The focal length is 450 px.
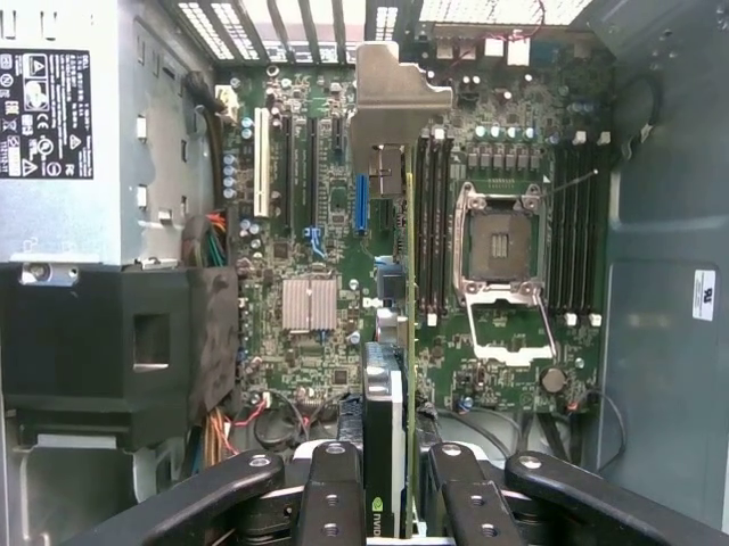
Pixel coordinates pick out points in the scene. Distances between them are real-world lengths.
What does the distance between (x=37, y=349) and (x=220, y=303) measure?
110 millimetres

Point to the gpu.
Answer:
[386,415]

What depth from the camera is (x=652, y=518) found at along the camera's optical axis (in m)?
0.078

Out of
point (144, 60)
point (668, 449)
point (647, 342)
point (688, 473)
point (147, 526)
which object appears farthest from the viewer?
point (647, 342)

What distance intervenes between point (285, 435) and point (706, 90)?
0.386 m

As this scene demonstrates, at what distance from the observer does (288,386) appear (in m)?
0.383

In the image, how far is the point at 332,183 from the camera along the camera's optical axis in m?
0.371

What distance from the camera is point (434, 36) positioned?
0.345 meters

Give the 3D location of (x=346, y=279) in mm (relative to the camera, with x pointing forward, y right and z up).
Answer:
(377, -14, -1)

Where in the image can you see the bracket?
[393, 96]

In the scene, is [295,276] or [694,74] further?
[295,276]

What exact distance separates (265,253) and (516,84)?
0.249m

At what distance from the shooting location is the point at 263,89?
36.5cm

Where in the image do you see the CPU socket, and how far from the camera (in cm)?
(501,243), 37.4 cm

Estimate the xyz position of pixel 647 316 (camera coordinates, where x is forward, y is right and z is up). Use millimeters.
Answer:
(322, 206, -28)

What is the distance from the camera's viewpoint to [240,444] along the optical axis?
37.3cm

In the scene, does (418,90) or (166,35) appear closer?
(418,90)

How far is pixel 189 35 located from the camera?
1.014 ft

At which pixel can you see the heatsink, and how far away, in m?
(309, 305), 0.373 m

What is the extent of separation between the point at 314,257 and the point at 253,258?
0.051 metres

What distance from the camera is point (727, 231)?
9.90 inches
